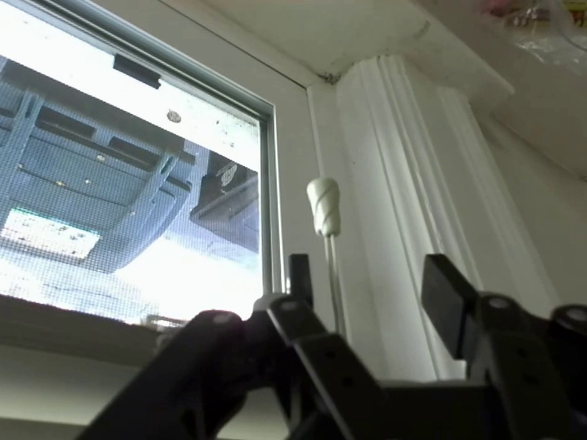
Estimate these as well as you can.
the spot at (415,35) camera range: 330 millimeters
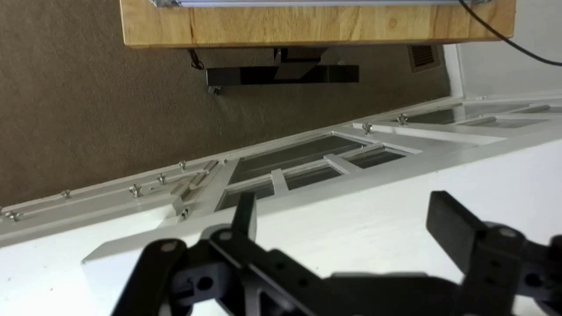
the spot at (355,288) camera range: 91 millimeters
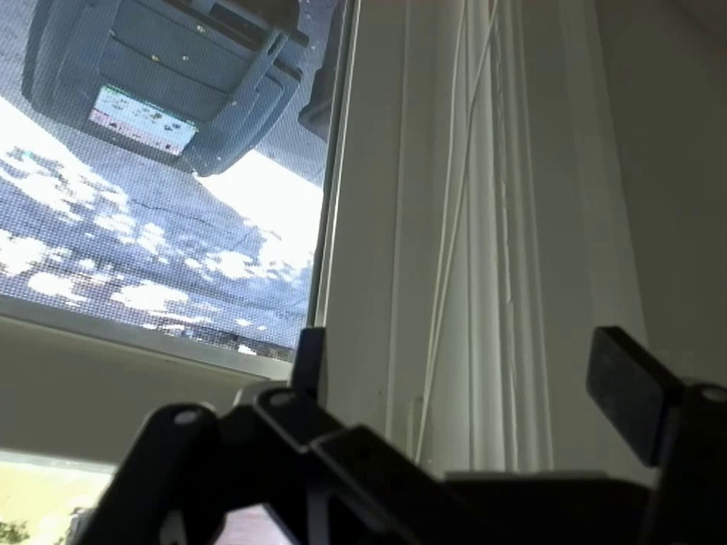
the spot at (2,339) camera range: 184 millimeters
